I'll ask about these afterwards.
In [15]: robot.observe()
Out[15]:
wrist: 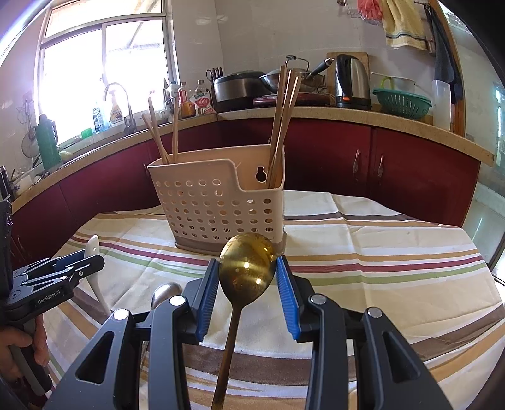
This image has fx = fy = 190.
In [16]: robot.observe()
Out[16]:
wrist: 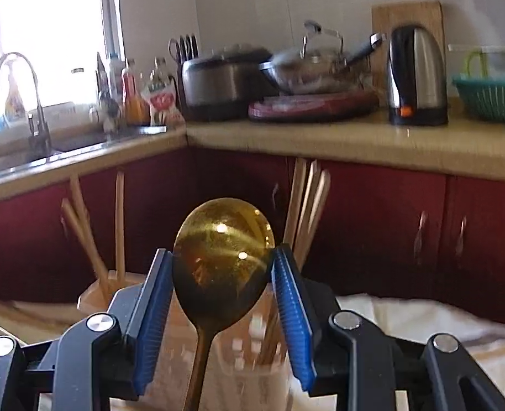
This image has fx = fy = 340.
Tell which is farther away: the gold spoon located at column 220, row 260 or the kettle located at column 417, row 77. the kettle
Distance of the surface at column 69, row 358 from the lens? 62 mm
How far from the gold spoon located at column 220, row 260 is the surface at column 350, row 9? 1238 mm
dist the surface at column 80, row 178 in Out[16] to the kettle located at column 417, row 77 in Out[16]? 819 mm
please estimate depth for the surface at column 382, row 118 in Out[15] 383 mm
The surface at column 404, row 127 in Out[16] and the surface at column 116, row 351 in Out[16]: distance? 749 mm
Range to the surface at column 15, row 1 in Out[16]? 998 mm
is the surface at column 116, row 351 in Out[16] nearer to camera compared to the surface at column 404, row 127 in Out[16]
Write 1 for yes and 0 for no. 1
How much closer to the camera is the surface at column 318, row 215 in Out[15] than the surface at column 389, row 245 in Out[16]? 268 mm
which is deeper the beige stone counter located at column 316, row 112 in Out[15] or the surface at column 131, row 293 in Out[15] the beige stone counter located at column 316, row 112 in Out[15]
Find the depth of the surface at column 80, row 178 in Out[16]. 757 mm
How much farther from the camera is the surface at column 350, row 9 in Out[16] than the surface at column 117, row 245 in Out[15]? 712 mm
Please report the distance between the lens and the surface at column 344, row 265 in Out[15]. 235 mm
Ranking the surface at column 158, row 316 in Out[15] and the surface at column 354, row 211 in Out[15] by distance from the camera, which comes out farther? the surface at column 354, row 211 in Out[15]
